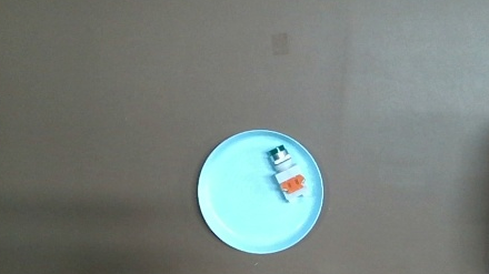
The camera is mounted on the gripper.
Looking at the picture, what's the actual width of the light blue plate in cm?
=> 18.3 cm
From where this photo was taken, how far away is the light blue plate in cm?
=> 64.6 cm
